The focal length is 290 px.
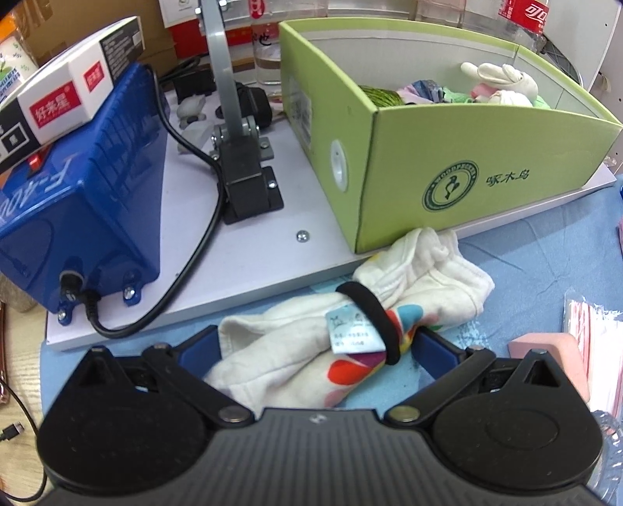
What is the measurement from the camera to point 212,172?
0.190 metres

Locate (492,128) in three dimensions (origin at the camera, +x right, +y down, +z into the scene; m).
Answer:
(0.077, -0.058, 0.103)

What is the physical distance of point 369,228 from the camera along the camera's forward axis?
5.51 inches

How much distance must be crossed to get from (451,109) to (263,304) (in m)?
0.133

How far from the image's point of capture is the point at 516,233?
7.32 inches

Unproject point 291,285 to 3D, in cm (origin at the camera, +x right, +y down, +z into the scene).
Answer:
(-1.6, 1.4, 15.6)

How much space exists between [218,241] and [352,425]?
0.134m

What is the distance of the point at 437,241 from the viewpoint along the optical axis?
152 millimetres

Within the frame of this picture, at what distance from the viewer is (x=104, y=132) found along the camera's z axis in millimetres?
106

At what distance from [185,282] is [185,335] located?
3.0 centimetres

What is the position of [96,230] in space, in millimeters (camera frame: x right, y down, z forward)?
(-103, -13, 104)

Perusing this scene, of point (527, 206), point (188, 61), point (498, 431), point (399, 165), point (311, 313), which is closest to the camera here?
point (498, 431)

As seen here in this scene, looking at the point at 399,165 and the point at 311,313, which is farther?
the point at 311,313

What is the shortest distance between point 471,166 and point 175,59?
35.1 cm

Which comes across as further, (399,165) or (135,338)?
(135,338)

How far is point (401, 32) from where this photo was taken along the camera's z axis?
185 mm

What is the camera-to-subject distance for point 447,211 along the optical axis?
0.491 feet

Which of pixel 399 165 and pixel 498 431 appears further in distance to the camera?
pixel 399 165

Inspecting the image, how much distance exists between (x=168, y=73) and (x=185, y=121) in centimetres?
12.5

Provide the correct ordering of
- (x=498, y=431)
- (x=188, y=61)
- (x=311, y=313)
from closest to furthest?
(x=498, y=431), (x=311, y=313), (x=188, y=61)

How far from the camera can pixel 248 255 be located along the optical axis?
6.24 inches

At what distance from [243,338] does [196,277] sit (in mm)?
44

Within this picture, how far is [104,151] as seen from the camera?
10.5 centimetres
